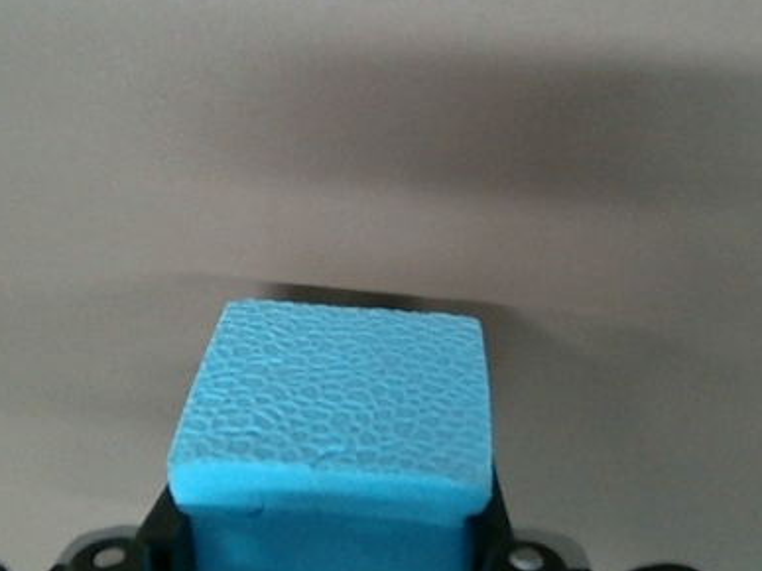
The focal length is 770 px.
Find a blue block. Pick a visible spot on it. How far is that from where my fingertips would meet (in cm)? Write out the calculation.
Where the fingertips would meet: at (342, 493), depth ≈ 16.4 cm
Blue block: at (333, 453), depth ≈ 13.4 cm
Ahead = object depth - fingertip depth = 13.4 - 16.4 = -3.0 cm
Right of the fingertips ≈ 0.0 cm
Down from the fingertips ≈ -1.8 cm
Straight-line distance = sqrt(ahead^2 + right^2 + down^2) = sqrt((-3.0)^2 + 0.0^2 + (-1.8)^2) = 3.5 cm
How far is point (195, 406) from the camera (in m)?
0.143
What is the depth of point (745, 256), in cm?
19.1
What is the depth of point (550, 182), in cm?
18.8
